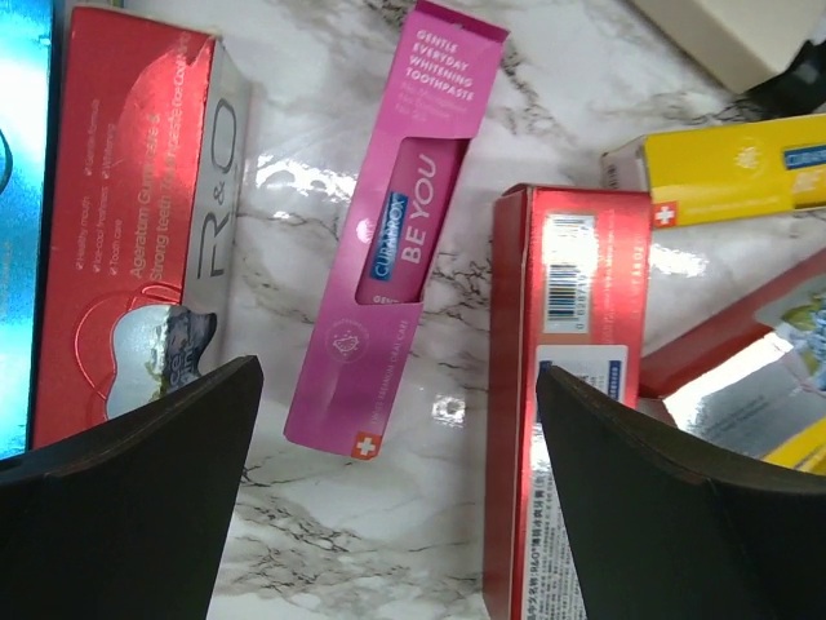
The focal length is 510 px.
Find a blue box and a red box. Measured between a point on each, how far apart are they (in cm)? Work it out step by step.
Blue box: pixel (30, 54), depth: about 14.3 cm
Red box: pixel (156, 96), depth: about 14.8 cm
Difference in the image plane: about 3.5 cm
Depth difference = 14.8 - 14.3 = 0.5 cm
Distance = sqrt(difference in the image plane^2 + depth difference^2) = sqrt(3.5^2 + 0.5^2) = 3.5 cm
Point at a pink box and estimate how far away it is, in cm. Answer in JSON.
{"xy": [448, 52], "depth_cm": 17.6}
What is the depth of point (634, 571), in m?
0.083
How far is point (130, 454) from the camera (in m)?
0.088
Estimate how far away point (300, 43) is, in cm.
19.8
